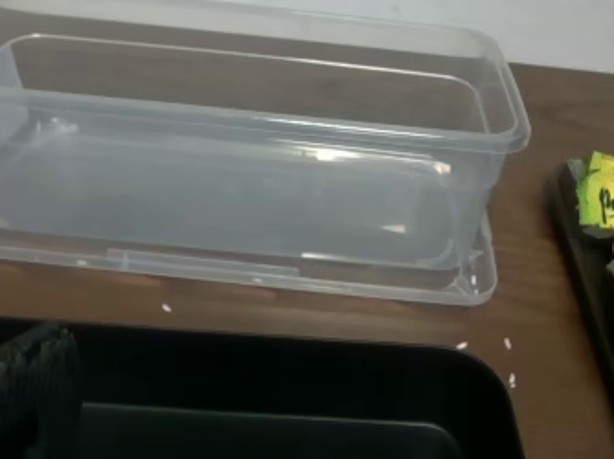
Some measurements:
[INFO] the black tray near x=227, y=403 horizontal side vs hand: left
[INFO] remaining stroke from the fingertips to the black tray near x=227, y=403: 11.0 centimetres
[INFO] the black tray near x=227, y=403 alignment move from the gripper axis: left 5.4 centimetres, then down 14.1 centimetres
